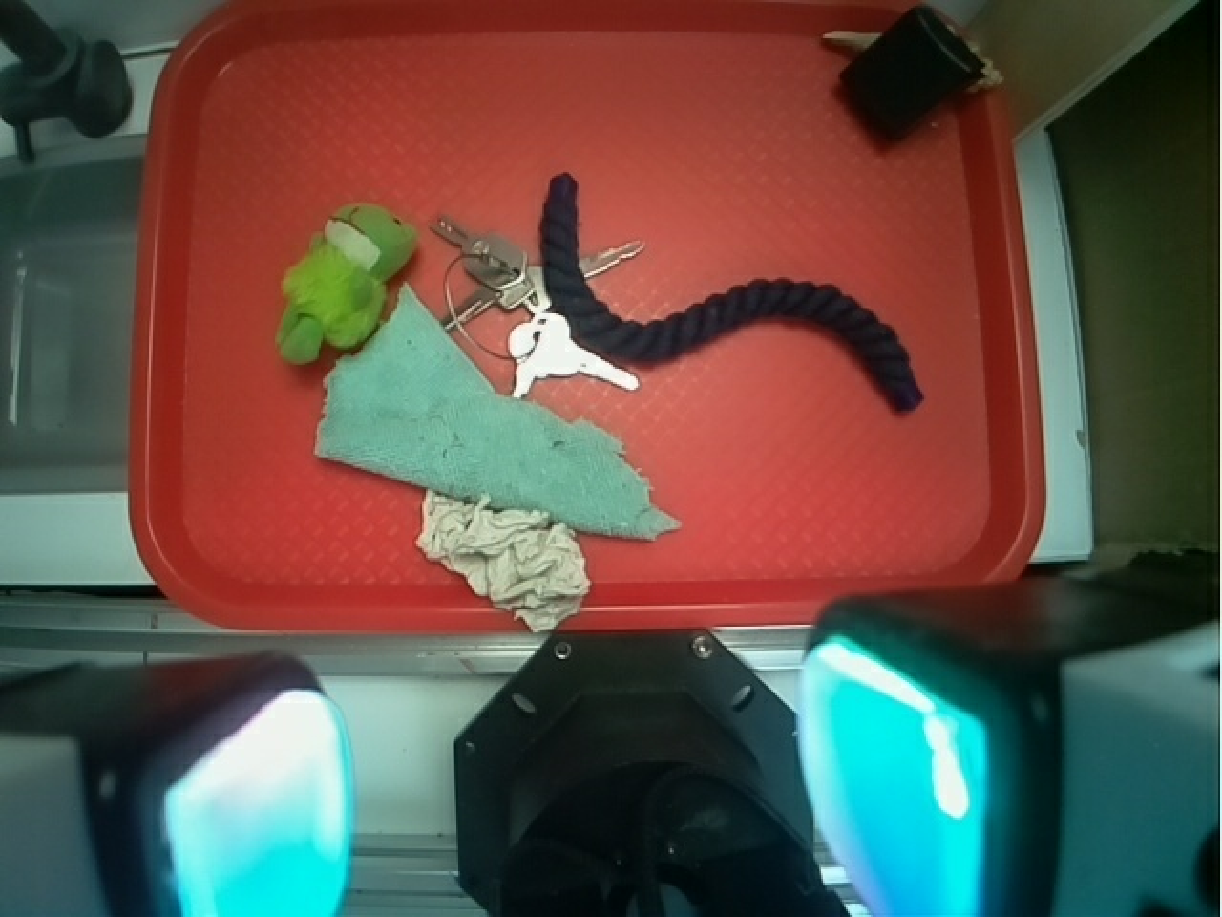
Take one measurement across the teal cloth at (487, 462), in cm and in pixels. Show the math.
Actual size ≈ 12.9 cm
Opposite edges: (344, 358), (583, 532)
Size in pixels = √((583 − 344)² + (532 − 358)²) = 296 px
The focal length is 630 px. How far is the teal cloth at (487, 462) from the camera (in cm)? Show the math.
Depth = focal length × actual size ÷ size in pixels = 630 × 12.9 ÷ 296 = 27.5 cm
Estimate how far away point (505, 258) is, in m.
0.282
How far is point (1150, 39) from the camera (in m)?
0.210
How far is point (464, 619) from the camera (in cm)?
26.5
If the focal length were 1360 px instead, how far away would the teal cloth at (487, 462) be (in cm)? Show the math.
Depth = focal length × actual size ÷ size in pixels = 1360 × 12.9 ÷ 296 = 59.3 cm
